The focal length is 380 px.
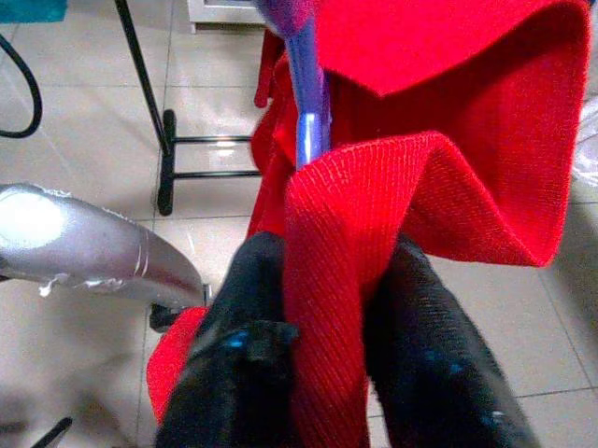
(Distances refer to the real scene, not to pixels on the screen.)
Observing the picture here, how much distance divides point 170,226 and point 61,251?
583 mm

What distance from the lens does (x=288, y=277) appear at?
63 millimetres

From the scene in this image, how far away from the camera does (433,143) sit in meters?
0.066

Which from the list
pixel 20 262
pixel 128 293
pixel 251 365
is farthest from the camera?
pixel 128 293

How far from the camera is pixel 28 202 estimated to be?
13.23 inches

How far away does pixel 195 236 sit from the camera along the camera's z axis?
0.926m

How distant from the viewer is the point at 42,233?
0.339 meters

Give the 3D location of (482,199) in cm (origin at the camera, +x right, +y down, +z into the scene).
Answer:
(4.1, -0.4, 8.3)

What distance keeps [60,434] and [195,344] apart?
909 millimetres

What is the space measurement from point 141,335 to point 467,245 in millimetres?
886

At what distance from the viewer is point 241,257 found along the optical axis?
0.076m

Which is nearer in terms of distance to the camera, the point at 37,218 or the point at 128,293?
the point at 37,218

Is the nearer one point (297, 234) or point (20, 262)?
point (297, 234)

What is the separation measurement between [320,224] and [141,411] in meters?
0.903

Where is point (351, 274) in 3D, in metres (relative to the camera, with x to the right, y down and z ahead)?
(0.009, 0.009, 0.062)

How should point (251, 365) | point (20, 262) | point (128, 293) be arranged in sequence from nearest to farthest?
point (251, 365) → point (20, 262) → point (128, 293)

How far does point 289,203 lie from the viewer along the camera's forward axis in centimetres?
6.1

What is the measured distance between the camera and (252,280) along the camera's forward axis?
0.067 meters

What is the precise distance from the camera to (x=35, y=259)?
336mm

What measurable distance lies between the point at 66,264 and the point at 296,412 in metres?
0.379

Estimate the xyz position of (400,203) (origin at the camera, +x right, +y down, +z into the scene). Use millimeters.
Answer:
(17, -2, 63)

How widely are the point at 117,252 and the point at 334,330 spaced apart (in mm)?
418

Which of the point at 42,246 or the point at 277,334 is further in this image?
the point at 42,246
